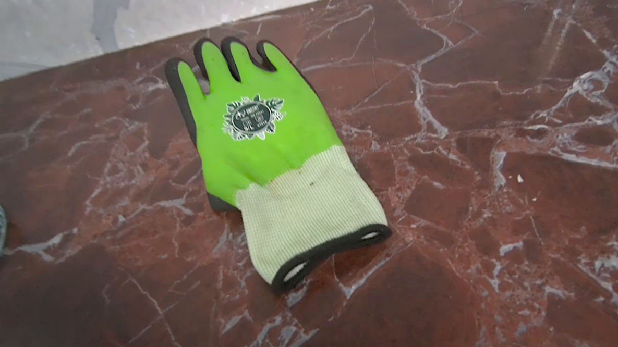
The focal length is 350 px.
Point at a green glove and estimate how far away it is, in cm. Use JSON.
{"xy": [277, 166], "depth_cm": 23.5}
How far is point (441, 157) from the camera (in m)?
0.240
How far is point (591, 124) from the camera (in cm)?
24.4
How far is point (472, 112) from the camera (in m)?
0.263
